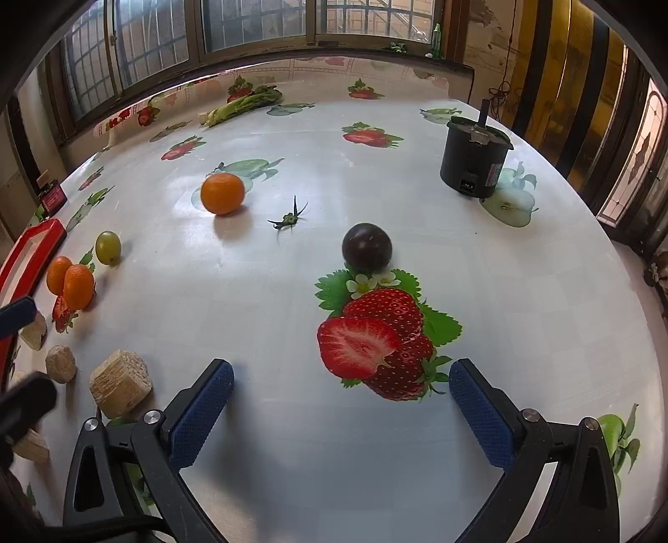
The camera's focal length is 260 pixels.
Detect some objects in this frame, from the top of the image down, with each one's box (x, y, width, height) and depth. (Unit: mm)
green leafy vegetable: [205, 85, 77, 42], 357 mm
orange fruit: [200, 173, 45, 42], 160 mm
dark purple plum: [342, 223, 50, 51], 134 mm
green leafy vegetable: [391, 269, 30, 32], 142 mm
green leafy vegetable: [315, 270, 38, 47], 138 mm
green leafy vegetable: [418, 301, 44, 46], 126 mm

